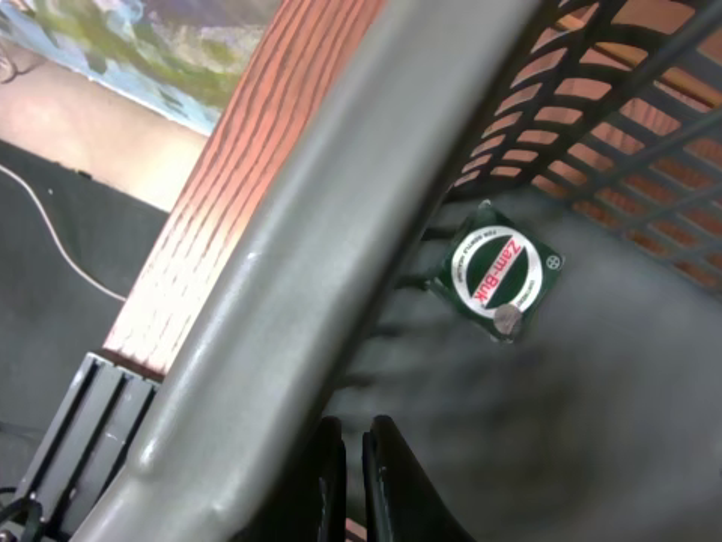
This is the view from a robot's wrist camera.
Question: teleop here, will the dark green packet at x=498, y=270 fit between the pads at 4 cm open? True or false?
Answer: false

